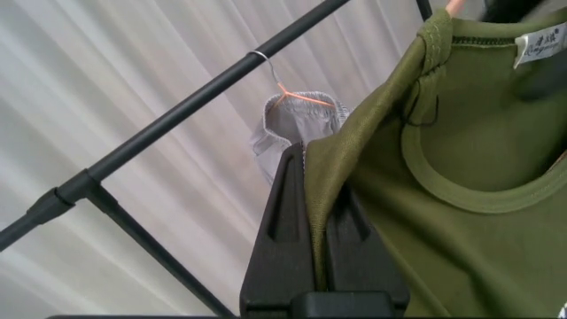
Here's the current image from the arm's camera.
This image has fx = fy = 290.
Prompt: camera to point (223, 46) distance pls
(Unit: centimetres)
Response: 102.8 cm

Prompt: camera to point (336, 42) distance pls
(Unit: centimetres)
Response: 123.5 cm

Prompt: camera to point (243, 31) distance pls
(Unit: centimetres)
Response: 105.1 cm

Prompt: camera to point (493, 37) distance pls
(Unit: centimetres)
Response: 12.2 cm

